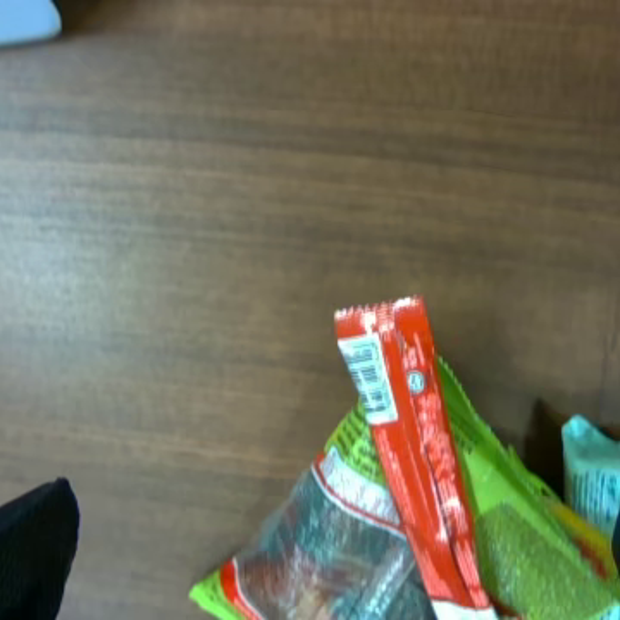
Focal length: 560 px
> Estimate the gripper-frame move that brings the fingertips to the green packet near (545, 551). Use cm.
right by 7.6, then down by 10.2, then forward by 8.4
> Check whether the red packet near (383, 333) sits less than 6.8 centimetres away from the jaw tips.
no
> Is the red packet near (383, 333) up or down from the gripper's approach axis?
down
